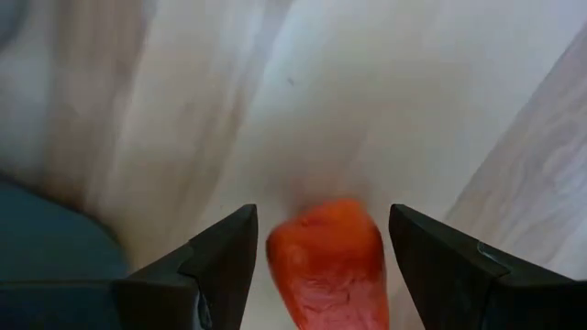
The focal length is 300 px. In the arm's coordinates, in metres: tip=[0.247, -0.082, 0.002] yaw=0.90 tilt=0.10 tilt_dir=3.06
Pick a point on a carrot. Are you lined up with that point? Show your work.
Carrot: pixel (325, 246)
Spot straight below the gripper: (323, 219)
Gap right in the picture ~ 0.000 m
Gap up in the picture ~ -0.003 m
Picture right, in the arm's axes = (cos(yaw), sin(yaw)) = (cos(0.90), sin(0.90)) = (0.622, 0.783)
Picture up, in the arm's axes = (-sin(yaw), cos(yaw)) = (-0.783, 0.622)
Move = gap right * picture right + gap up * picture up = 0.000 * (0.622, 0.783) + (-0.003) * (-0.783, 0.622) = (0.002, -0.002) m
Goal = tip + move = (0.247, -0.082) + (0.002, -0.002) = (0.249, -0.084) m
Distance to move = sqrt(0.002**2 + (-0.002)**2) = 0.003 m
Lined up (within 0.02 m)? 0.003 < 0.02, so yes
